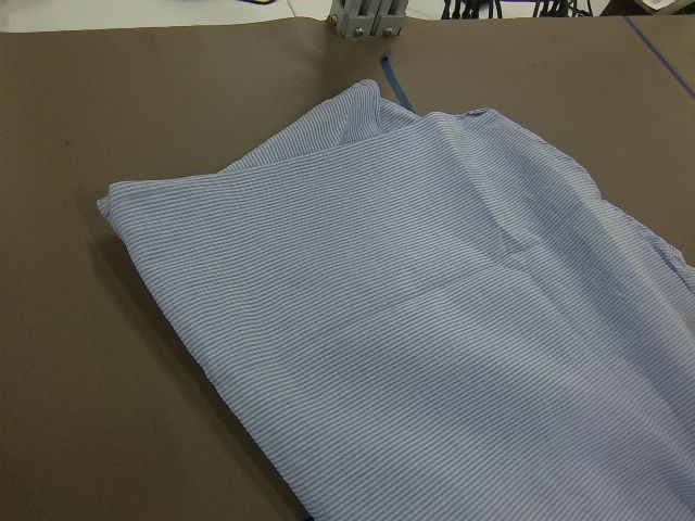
In the depth comparison of pixel (611,46) and the shirt at (412,303), the closer one is the shirt at (412,303).
Relative to the camera, pixel (677,328) sits at a depth of 38.6 cm.
Measured in 3D, the distance from the shirt at (412,303) to pixel (611,46) is 48.5 cm.
The range from the camera to pixel (12,242) is 30.3 cm.
